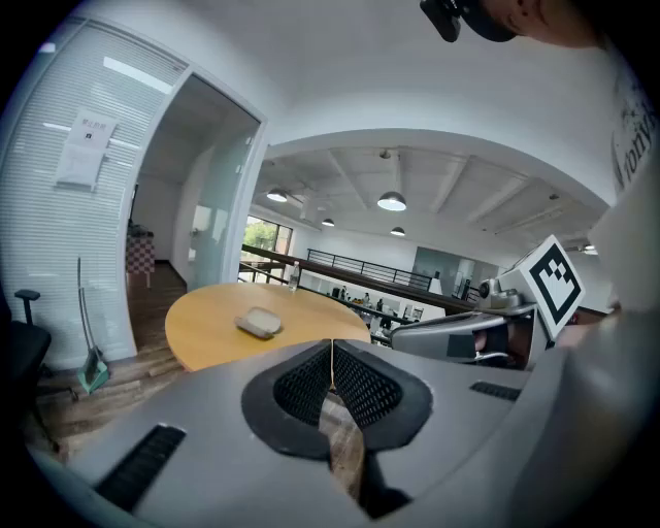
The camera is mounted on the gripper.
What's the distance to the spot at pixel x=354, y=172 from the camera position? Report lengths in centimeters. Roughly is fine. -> about 412 centimeters
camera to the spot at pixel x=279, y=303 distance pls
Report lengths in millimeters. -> about 873 millimeters
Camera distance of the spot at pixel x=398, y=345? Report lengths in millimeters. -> about 134 millimeters
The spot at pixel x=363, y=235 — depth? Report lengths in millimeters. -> about 6398 millimeters
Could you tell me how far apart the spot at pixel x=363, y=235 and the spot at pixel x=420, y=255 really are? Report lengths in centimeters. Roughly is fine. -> about 248 centimeters
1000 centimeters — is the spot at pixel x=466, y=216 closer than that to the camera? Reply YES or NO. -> YES
